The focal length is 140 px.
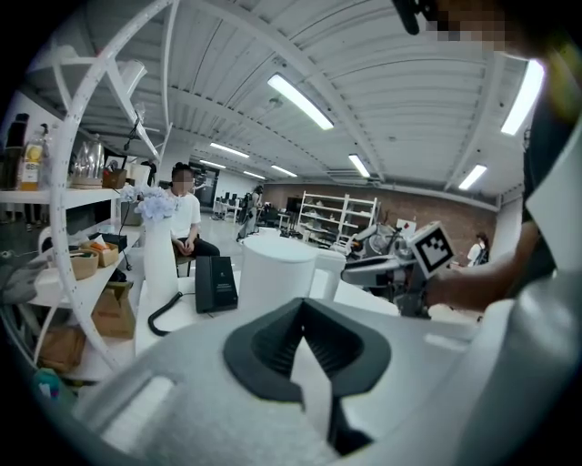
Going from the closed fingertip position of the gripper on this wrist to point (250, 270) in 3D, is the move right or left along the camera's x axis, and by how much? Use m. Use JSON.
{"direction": "left", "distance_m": 0.081}

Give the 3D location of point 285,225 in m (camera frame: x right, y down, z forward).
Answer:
(-0.434, -0.176, 5.229)

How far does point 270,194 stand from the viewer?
6.077 m

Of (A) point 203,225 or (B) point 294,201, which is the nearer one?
(A) point 203,225

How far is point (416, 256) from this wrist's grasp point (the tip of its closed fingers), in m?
0.180

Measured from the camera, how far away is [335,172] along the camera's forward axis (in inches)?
175.18

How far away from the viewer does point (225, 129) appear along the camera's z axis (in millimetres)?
2973

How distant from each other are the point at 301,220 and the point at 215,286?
4.831m

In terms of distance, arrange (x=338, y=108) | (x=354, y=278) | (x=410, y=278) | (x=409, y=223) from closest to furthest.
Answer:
(x=410, y=278)
(x=354, y=278)
(x=338, y=108)
(x=409, y=223)

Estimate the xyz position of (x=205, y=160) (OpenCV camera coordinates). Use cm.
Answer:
(-347.3, -263.4, 433.1)

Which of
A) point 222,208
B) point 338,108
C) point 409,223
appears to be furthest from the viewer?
point 222,208

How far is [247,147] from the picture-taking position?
408.7 cm

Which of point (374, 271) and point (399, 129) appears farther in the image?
point (399, 129)

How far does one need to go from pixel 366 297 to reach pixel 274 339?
64.6 cm

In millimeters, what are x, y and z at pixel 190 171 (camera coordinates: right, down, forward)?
(-1045, -571, 1085)

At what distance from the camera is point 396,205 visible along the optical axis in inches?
147.65

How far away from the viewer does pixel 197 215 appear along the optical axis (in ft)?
4.324

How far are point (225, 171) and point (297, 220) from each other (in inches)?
130.84

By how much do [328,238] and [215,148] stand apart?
17.210 feet

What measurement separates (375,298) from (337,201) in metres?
4.551

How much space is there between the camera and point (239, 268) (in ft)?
6.799

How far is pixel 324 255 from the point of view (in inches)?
9.76

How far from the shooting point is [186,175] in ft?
3.442

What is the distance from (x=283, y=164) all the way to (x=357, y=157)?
295.3 cm

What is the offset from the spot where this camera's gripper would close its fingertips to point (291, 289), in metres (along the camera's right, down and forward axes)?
(-0.017, 0.041, 0.096)

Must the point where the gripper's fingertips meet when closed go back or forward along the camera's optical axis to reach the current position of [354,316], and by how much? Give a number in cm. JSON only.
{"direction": "back", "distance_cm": 4.1}

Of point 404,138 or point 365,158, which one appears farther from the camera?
point 365,158
